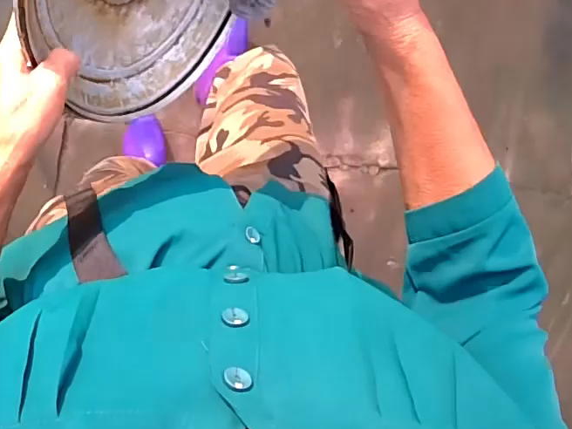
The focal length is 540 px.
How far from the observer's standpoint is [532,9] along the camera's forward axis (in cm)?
131.7

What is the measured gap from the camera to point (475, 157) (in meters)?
0.314

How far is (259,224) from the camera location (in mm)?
393

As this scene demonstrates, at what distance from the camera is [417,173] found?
1.085ft

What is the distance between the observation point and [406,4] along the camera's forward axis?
27.4cm

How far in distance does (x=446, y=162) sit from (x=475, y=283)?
0.080 metres

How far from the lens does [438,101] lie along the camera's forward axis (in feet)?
0.982

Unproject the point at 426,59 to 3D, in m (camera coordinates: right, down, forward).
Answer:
(0.082, -0.081, 0.288)

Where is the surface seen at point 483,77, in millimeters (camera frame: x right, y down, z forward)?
(563, -337, 1382)

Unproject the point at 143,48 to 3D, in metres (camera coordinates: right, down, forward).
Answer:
(-0.125, -0.147, 0.449)

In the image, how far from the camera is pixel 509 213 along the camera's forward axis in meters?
0.318

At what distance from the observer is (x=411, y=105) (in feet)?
0.999

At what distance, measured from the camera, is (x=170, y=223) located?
37.4cm

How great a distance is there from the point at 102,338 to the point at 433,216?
21.2 centimetres
